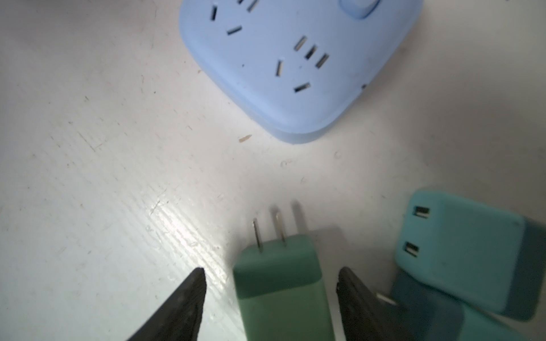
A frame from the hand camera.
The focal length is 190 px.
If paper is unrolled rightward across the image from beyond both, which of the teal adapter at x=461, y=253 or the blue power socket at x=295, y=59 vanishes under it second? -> the teal adapter
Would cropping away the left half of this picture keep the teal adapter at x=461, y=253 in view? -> yes
